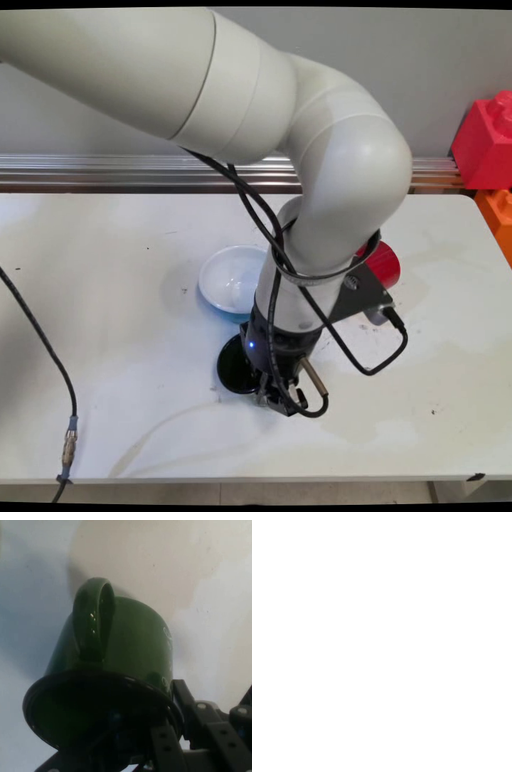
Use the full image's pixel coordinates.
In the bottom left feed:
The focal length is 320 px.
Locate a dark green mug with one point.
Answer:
(121, 656)

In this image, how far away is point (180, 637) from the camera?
26.3 cm

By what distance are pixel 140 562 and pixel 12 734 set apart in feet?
0.658

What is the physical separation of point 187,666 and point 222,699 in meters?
0.045

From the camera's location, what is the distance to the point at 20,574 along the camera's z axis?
245mm

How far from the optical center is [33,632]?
26.3 centimetres

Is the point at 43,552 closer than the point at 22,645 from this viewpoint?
Yes

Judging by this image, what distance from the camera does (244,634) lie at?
10.31 inches

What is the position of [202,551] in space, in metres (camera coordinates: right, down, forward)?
(0.056, -0.070, 0.237)

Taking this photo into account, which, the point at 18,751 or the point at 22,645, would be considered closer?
the point at 22,645

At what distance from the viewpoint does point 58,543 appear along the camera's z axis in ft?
0.775

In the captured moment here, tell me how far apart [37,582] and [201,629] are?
0.445 feet

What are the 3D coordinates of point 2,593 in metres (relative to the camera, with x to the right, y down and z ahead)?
(-0.098, -0.042, 0.251)

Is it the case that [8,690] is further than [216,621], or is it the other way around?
[8,690]

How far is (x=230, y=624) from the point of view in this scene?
10.18 inches

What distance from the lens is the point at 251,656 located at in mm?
269

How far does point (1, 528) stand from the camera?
0.763 ft

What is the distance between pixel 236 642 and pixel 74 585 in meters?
0.139
